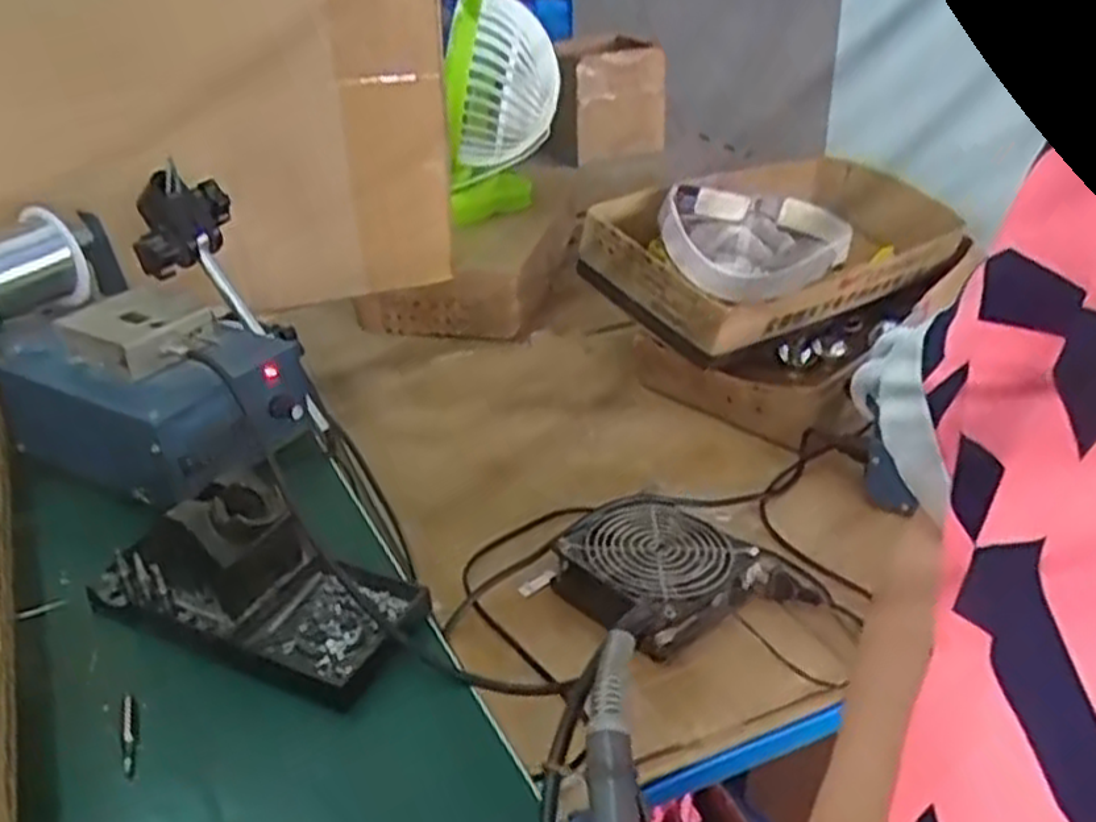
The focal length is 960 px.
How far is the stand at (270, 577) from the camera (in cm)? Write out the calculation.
Opposite edges: (158, 519), (368, 683)
Actual size: about 13.2 cm
Apparent size = sqrt((368 - 158)^2 + (683 - 519)^2) = 266 px
Distance = focal length * actual size / apparent size = 960 * 13.2 / 266 = 47.6 cm
